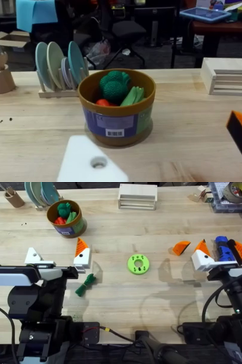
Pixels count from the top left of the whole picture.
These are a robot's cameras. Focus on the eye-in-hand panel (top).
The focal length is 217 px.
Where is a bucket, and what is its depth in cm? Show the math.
Pixel: (118, 122)
Opposite edges: (82, 107), (152, 107)
Size in the image = 152 − 82 = 70 px
Actual size ≈ 12.0 cm
Depth = focal length × actual size ÷ size in the image = 217 × 12.0 ÷ 70 = 37.2 cm
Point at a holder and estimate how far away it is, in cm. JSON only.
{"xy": [59, 93], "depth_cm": 54.1}
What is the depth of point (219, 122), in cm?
45.6
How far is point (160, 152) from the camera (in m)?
0.390
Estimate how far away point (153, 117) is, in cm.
47.3
